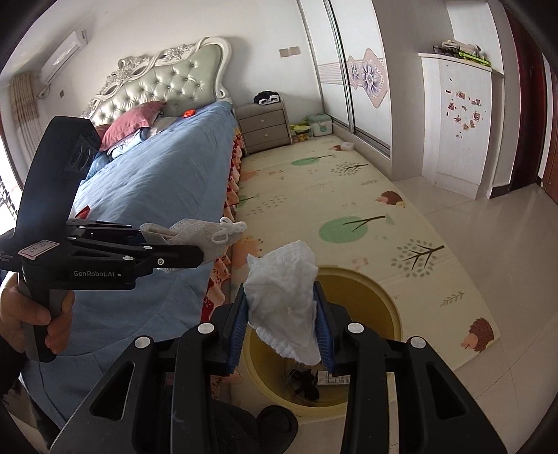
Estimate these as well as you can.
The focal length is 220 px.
Input: What's the z-distance of the nightstand seen at (267, 129) from the camera? In feet, please. Just the number.
Output: 5.4
Input: Ranking the spot at (123, 341) and the spot at (224, 119) by distance from the camera, which comes out farther?
Output: spot at (224, 119)
Input: How much distance lies between the play mat seen at (349, 196) and the spot at (259, 323), point to point? In feet, please. Just the number.
Output: 3.4
Input: what depth is the spot at (259, 323) at
In feet, please. Just the number.
Output: 0.3
Input: What is the range offset of the spot at (243, 103) behind the play mat seen at (349, 196)? In feet, please. Just the number.
Output: 2.5
Input: camera to the spot at (335, 127) distance pls
In feet, please. Just the number.
Output: 5.7
